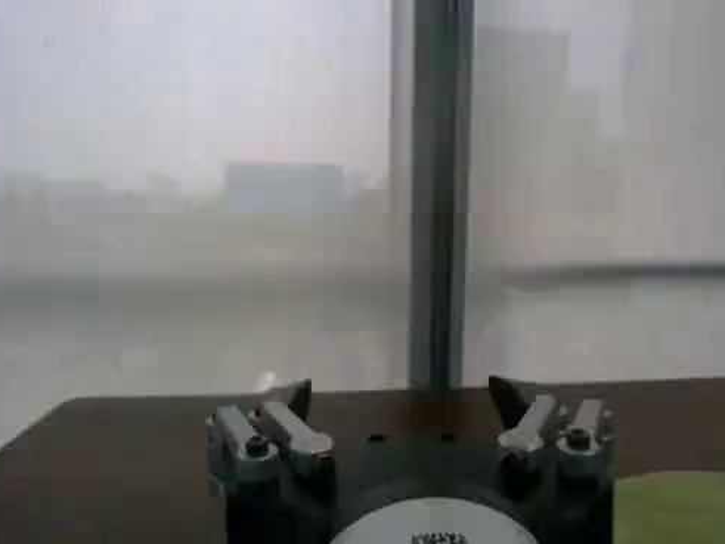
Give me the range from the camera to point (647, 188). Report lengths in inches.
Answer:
approx. 23in
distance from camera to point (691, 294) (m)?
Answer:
approx. 0.61m
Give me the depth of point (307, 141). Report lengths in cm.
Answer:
approx. 55cm
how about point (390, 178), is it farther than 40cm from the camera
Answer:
yes
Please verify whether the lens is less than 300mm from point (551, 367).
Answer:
no
